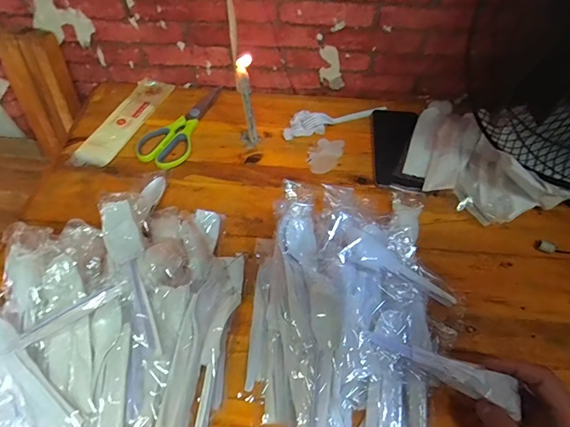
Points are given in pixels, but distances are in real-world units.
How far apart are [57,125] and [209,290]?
0.477 m

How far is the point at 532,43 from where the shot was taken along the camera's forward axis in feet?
1.336

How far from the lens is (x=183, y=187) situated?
523 mm

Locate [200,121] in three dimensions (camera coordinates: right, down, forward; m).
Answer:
(-0.136, -0.148, 0.612)

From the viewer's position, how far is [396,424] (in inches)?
13.94

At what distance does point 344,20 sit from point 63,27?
435mm

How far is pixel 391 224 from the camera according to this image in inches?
16.97

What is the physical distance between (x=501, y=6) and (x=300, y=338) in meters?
0.414

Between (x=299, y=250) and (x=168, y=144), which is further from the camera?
(x=168, y=144)

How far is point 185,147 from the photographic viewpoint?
577mm

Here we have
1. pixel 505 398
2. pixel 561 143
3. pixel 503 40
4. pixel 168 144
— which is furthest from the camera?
pixel 168 144

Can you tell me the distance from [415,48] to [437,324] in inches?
17.93

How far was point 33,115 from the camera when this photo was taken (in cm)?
67.4

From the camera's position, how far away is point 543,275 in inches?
18.35

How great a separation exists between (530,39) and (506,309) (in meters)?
0.298

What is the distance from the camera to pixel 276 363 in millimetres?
382

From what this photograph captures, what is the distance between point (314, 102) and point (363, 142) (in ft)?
0.398

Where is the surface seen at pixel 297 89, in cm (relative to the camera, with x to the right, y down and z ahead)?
(2.1, -21.3, 65.8)

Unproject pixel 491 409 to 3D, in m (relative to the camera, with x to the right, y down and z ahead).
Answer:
(0.184, 0.174, 0.340)

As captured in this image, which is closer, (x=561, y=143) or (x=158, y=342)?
(x=158, y=342)

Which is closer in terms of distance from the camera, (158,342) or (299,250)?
(158,342)

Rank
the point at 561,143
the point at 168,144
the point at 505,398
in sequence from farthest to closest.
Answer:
the point at 168,144, the point at 561,143, the point at 505,398

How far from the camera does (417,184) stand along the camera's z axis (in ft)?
1.732
